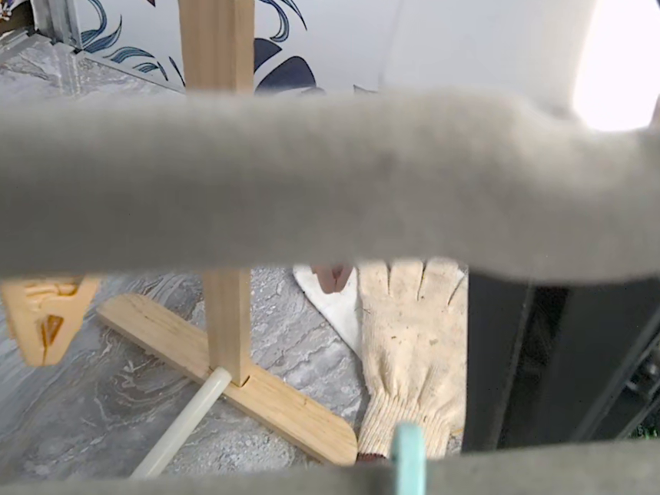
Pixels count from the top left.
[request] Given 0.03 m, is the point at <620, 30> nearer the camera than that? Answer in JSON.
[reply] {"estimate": false}
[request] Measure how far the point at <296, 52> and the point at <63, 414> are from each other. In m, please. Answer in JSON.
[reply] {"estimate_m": 0.445}
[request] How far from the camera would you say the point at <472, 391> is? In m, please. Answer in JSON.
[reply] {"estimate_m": 0.135}
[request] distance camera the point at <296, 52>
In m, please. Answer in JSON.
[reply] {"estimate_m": 0.651}
